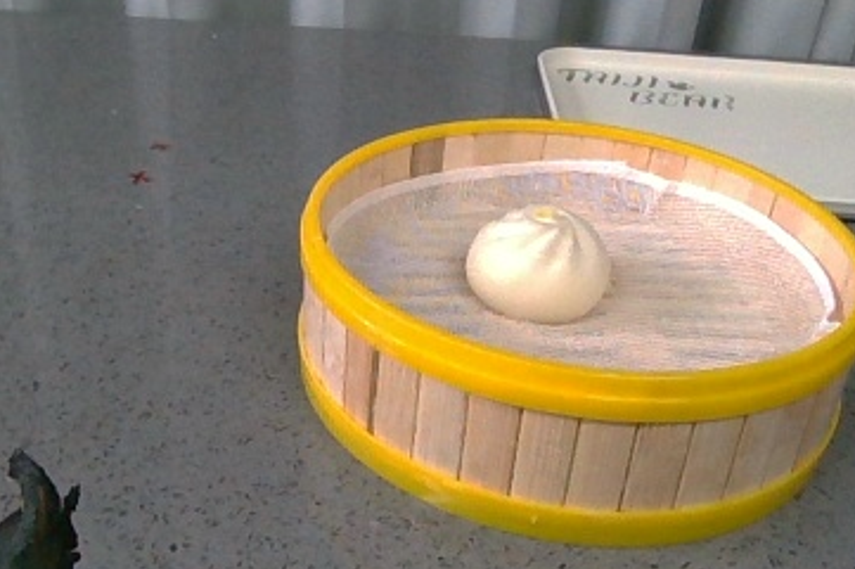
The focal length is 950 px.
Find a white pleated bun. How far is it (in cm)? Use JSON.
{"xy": [541, 261], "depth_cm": 36.8}
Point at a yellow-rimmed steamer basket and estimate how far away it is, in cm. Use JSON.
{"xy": [564, 432], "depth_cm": 29.4}
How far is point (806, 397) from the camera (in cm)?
30.6
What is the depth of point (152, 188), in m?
0.54
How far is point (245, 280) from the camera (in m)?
0.45
